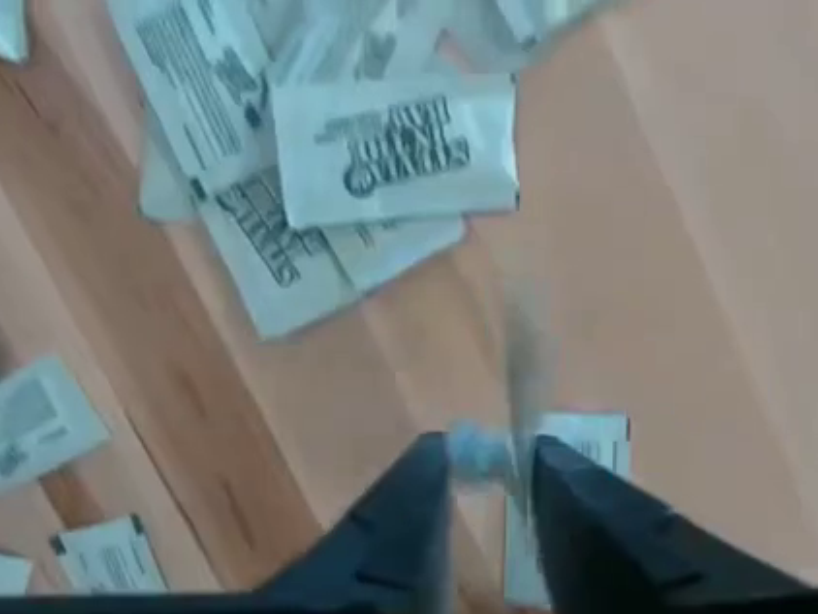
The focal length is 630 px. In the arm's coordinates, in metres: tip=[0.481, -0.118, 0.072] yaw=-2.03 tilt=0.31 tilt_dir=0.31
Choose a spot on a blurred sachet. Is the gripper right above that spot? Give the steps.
Blurred sachet: pixel (528, 368)
Spot straight below the gripper: (531, 380)
Error right in the image ~ -0.002 m
Error up in the image ~ 0.004 m
Image right, in the arm's axes = (cos(yaw), sin(yaw)) = (cos(-2.03), sin(-2.03)) = (-0.443, -0.896)
Image up, in the arm's axes = (-sin(yaw), cos(yaw)) = (0.896, -0.443)
Move = error right * image right + error up * image up = -0.002 * (-0.443, -0.896) + 0.004 * (0.896, -0.443) = (0.004, 0.000) m
New position = tip + move = (0.481, -0.118) + (0.004, 0.000) = (0.485, -0.118) m
Length of the move = sqrt(0.004**2 + 0.000**2) = 0.004 m
Lined up (within 0.02 m)? 0.004 < 0.02, so yes
